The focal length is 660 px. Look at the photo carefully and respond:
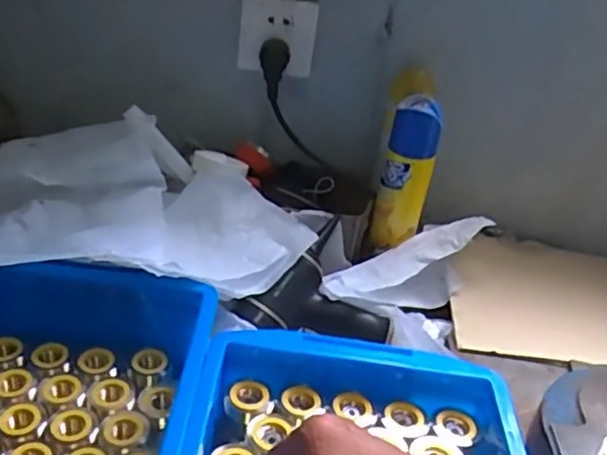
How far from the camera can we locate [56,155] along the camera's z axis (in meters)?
0.722

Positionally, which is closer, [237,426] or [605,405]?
[237,426]

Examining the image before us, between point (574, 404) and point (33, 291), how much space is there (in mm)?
513

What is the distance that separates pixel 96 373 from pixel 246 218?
0.733 ft

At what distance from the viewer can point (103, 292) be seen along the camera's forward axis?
65.9 centimetres

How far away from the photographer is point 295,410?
0.526 meters

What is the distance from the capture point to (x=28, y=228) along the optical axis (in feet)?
2.190

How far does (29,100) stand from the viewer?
806 millimetres

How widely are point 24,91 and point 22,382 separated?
1.326ft

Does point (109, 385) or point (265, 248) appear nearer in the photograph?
point (109, 385)

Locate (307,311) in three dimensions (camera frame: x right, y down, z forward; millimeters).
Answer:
(4, 86, 672)

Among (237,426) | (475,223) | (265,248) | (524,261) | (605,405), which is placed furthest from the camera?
(524,261)

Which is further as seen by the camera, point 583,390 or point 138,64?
point 138,64

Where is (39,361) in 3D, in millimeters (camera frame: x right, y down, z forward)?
(-238, 121, 581)

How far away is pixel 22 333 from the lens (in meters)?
0.628

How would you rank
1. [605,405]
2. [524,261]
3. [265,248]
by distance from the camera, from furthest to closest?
[524,261]
[265,248]
[605,405]

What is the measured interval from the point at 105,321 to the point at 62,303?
0.046m

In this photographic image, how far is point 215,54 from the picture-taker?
2.534ft

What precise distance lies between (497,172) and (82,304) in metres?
0.522

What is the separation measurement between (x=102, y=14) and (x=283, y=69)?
0.766 ft

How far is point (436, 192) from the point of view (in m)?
0.843

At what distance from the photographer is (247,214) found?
0.704 metres

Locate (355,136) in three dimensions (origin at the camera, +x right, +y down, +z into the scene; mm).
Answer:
(62, -109, 793)
